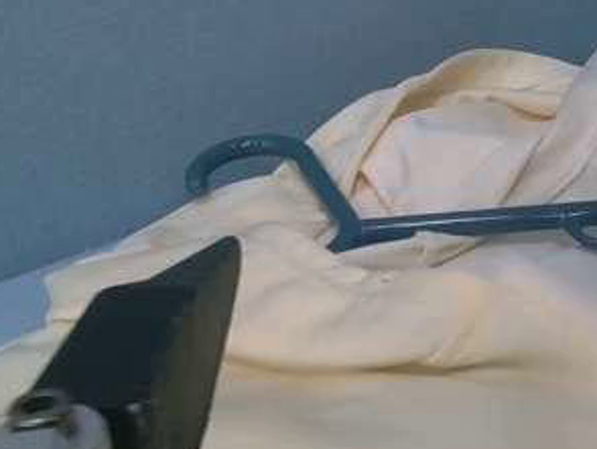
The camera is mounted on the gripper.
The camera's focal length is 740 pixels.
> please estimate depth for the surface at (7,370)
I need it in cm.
The camera is 25.6 cm from the surface at (7,370).
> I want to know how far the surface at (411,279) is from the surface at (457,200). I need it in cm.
Looks like 6.8 cm.
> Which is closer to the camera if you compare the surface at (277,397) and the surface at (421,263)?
The surface at (277,397), it seems.
